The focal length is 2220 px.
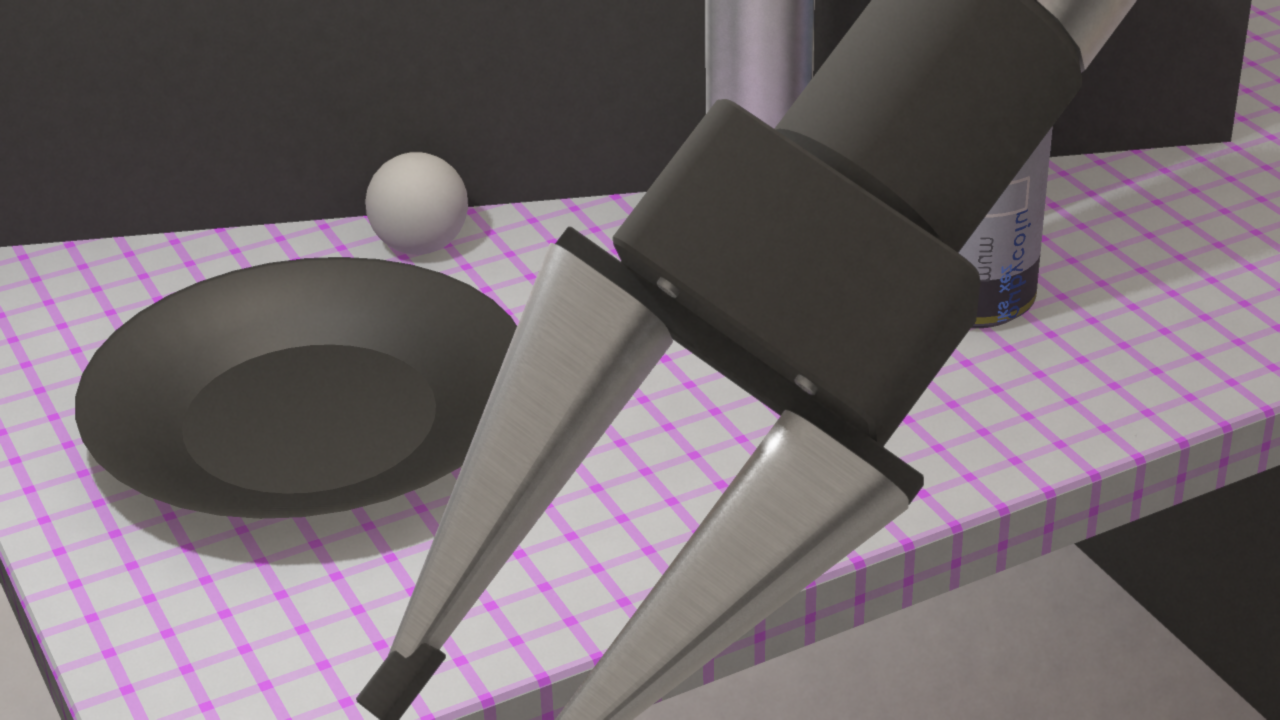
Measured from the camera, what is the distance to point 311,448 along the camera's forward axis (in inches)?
32.46

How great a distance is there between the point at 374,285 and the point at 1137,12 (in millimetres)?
351

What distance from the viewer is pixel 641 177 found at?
977 millimetres

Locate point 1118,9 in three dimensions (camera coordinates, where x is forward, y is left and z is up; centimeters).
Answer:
(45.7, -9.8, 7.2)

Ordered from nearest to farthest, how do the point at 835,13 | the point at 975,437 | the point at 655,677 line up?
the point at 655,677 → the point at 975,437 → the point at 835,13

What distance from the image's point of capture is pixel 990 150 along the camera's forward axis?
1.457ft

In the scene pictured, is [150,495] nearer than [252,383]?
Yes

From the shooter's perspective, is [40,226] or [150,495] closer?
[150,495]

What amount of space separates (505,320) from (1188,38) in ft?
1.107

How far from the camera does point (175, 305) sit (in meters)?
0.877

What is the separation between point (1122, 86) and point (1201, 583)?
43.07 inches

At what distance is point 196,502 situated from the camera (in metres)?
0.774

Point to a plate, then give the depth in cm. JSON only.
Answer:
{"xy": [295, 387], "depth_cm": 85.7}

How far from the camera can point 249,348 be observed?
0.876 metres

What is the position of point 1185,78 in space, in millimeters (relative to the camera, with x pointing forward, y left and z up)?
(985, -241, 125)

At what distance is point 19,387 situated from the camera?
0.868 m

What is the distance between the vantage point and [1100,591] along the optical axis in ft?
6.903

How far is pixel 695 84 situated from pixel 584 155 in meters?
0.058
